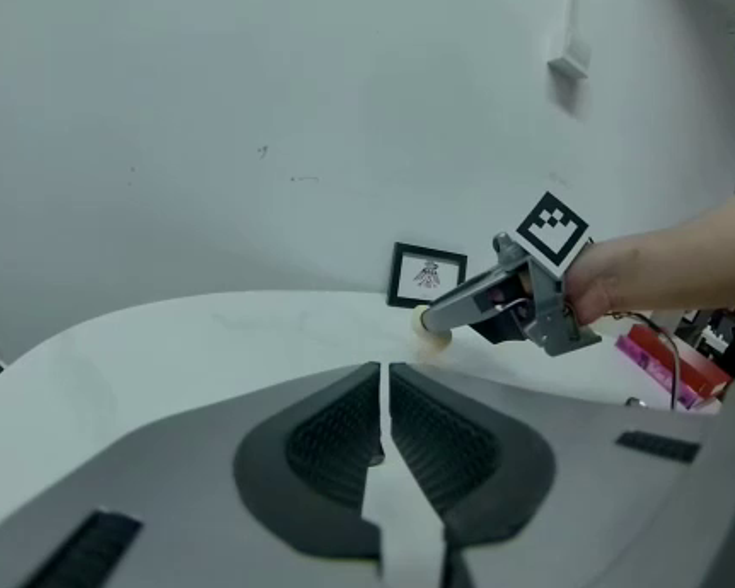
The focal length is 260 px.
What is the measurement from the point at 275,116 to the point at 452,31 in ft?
1.131

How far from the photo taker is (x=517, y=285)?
230 mm

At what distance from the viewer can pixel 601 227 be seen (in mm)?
525

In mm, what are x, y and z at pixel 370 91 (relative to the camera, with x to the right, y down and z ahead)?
(4, -322, 331)

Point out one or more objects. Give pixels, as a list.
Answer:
- sponge (442, 338)

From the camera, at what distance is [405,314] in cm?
45.4

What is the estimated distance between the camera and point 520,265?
218 millimetres

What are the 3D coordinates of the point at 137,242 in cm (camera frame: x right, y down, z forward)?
(-43.8, -7.6, 39.1)

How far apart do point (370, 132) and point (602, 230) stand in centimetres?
66.0

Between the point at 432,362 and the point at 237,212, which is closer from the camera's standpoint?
the point at 432,362

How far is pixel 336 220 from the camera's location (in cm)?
42.7

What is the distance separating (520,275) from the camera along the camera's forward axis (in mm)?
224

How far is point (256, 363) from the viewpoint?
282mm

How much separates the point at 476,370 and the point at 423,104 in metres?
0.431

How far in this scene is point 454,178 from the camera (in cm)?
41.8

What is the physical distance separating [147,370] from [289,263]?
0.923 feet

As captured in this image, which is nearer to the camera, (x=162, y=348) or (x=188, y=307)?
(x=162, y=348)

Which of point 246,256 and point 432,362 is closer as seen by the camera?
point 432,362
